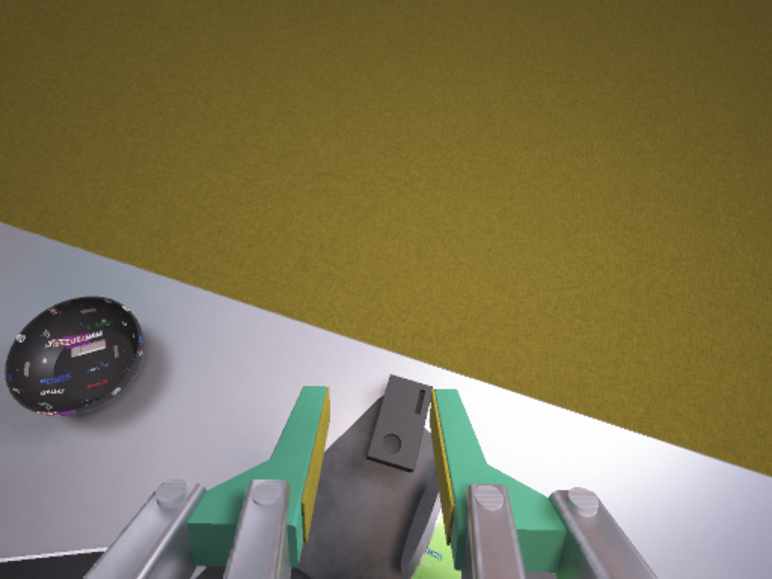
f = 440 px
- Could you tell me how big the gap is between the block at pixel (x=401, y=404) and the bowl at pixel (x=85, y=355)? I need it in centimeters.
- 20.0 cm
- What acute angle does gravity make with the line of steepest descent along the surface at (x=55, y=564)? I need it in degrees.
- 90 deg
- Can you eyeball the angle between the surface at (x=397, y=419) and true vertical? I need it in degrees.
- 90 deg
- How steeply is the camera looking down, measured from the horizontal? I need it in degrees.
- 62 deg
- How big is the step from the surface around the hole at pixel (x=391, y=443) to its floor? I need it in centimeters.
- 0.7 cm
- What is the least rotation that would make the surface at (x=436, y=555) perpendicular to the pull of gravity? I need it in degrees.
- 30 deg
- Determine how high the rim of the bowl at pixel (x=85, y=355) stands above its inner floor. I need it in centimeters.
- 3.0 cm
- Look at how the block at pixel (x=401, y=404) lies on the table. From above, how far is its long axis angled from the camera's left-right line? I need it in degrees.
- 74 deg
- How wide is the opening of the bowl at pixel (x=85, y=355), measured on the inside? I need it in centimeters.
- 9.7 cm
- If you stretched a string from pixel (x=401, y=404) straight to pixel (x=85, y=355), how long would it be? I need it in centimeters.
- 27.9 cm
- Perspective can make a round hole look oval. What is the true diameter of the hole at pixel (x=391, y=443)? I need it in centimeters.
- 1.5 cm
